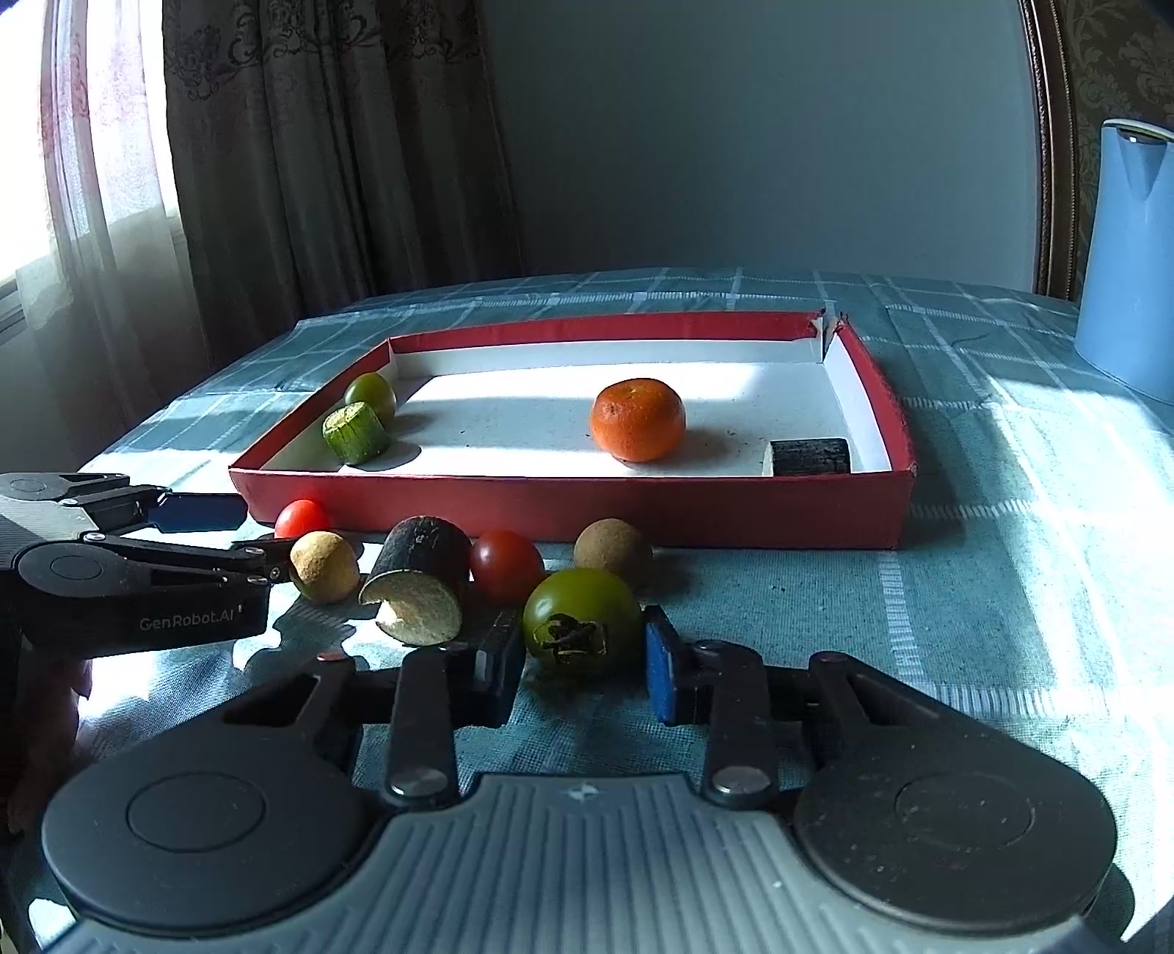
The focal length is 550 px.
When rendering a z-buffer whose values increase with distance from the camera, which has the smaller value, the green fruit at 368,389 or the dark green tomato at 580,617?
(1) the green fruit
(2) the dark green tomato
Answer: 2
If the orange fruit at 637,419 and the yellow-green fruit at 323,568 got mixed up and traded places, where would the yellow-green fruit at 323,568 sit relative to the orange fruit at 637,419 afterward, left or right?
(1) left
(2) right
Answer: 2
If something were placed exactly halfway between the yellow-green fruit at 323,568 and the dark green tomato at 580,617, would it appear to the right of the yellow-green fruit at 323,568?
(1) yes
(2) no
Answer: 1
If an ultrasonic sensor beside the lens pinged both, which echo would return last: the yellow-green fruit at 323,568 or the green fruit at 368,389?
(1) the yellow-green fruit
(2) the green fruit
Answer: 2
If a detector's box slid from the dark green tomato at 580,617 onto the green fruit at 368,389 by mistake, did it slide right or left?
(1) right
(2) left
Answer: 2
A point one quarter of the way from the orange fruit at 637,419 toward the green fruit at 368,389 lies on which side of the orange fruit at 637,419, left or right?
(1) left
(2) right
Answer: 1
